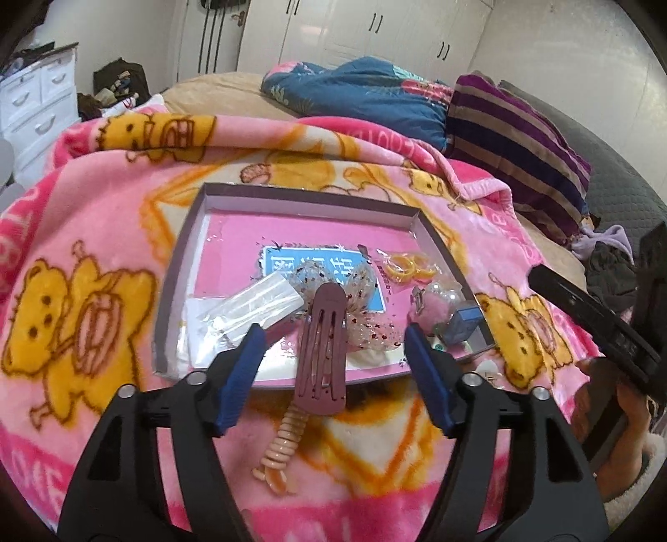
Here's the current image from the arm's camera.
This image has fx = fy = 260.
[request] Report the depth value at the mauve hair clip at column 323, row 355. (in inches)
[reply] Maybe 6.8 in.
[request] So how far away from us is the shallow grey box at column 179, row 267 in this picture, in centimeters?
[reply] 20.3 cm, roughly.
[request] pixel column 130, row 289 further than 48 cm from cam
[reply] no
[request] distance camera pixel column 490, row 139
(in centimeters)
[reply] Roughly 52.8 cm from the viewpoint.
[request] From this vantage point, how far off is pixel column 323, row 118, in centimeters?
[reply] Roughly 47.6 cm from the viewpoint.
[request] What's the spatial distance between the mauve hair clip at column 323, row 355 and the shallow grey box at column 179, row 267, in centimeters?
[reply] The distance is about 14.9 cm.
